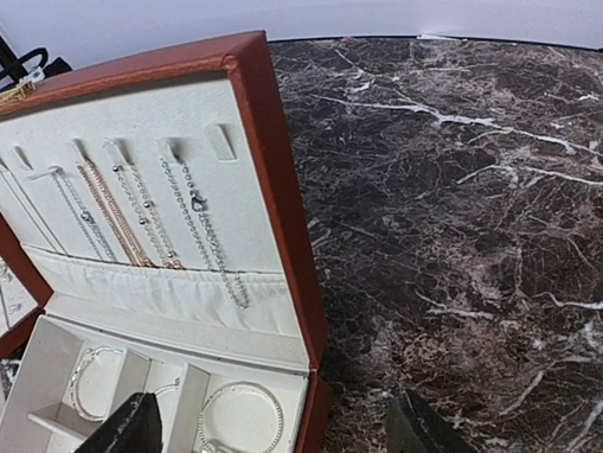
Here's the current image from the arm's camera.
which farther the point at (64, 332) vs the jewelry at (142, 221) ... point at (64, 332)
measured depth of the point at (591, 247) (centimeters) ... 27
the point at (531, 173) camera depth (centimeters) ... 32
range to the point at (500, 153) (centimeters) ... 33
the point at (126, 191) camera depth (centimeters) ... 18
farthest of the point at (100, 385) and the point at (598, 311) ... point at (100, 385)
